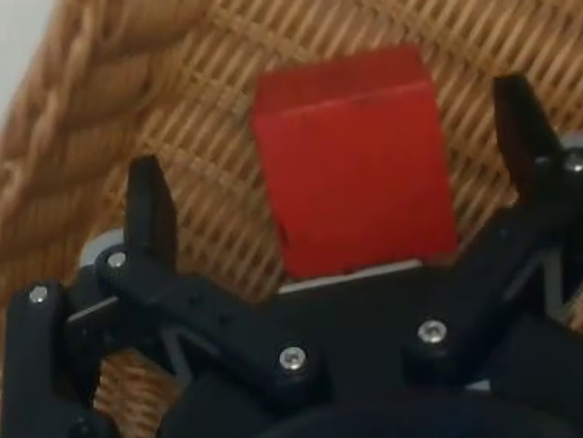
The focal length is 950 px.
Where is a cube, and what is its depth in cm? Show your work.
Pixel: (354, 158)
Edge pixels: (266, 183), (444, 146)
Apparent span = sqrt((444 - 266)^2 + (183 - 146)^2) = 182 px
Real span ≈ 4.9 cm
Distance from the camera = focal length * real span / apparent span = 950 * 4.9 / 182 = 25.6 cm
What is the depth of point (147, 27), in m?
0.279
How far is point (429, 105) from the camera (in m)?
0.250
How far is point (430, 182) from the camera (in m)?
0.259
